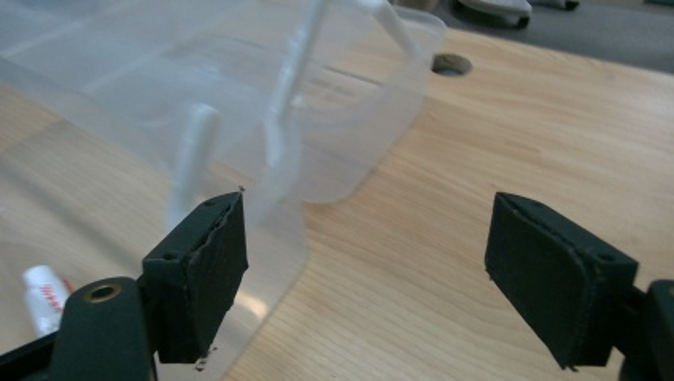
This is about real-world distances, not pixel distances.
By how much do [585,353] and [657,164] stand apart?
310 mm

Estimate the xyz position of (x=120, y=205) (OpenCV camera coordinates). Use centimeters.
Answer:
(-17.1, 1.2, 27.1)

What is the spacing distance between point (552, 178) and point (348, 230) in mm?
172

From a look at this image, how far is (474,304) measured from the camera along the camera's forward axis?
0.695ft

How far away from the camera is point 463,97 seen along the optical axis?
0.352 meters

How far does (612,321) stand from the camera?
2.57 inches

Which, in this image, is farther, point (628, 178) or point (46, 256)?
point (628, 178)

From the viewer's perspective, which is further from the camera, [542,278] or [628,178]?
[628,178]

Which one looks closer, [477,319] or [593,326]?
[593,326]

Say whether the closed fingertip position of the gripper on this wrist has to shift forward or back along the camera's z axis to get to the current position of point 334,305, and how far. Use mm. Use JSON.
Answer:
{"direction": "forward", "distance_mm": 102}

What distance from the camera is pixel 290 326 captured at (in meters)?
0.207

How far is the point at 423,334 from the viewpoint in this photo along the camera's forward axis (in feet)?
0.660

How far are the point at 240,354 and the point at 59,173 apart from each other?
0.236 m

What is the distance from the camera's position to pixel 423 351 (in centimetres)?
19.5

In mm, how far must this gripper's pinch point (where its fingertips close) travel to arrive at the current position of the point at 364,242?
135

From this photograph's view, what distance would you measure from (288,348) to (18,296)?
0.182 m

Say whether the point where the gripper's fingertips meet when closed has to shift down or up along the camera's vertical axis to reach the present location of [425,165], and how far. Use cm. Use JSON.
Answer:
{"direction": "up", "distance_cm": 2.7}

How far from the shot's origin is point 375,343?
0.651 ft

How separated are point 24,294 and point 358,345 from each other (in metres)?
0.218

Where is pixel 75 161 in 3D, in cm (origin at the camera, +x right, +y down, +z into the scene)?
(-23.3, -2.6, 30.6)

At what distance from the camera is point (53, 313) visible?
0.203 meters

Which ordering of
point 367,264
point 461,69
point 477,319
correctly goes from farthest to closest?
point 461,69
point 367,264
point 477,319

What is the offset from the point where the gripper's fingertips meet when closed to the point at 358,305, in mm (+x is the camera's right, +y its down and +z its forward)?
(5, 65, 101)

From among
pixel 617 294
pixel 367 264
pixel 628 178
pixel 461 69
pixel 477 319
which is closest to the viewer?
pixel 617 294

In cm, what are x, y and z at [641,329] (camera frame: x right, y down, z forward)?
(5.4, 2.5, 6.1)

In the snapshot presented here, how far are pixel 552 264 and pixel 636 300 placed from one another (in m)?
0.014

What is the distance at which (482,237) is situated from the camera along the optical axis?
0.243m
